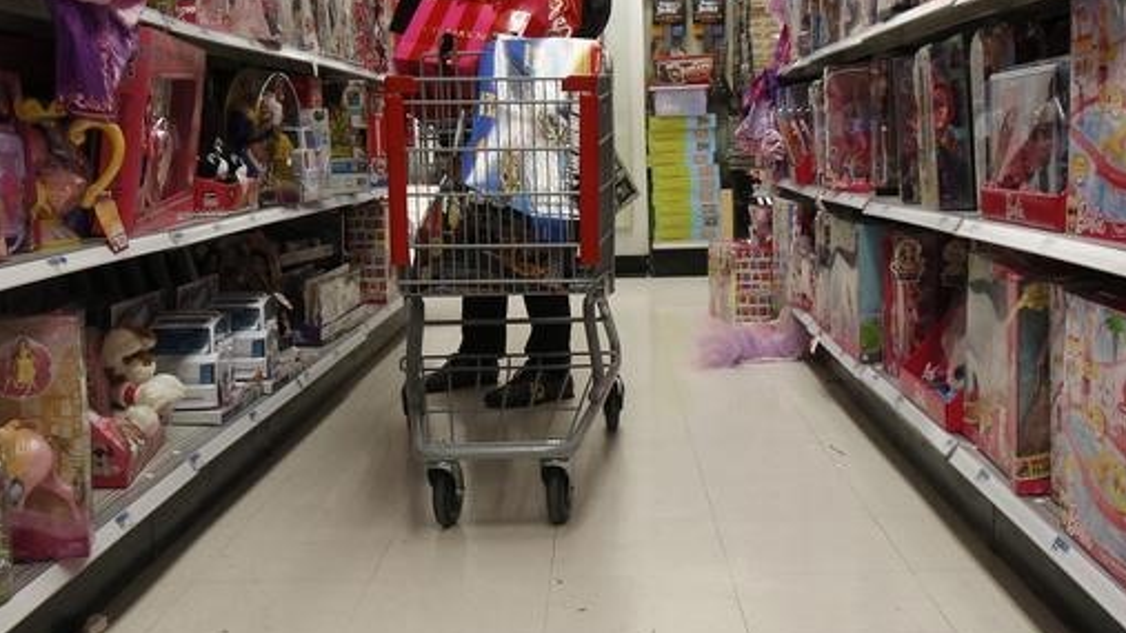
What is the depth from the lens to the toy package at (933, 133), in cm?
223.6
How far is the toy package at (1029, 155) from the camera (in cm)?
180.4
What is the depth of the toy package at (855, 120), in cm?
299.4
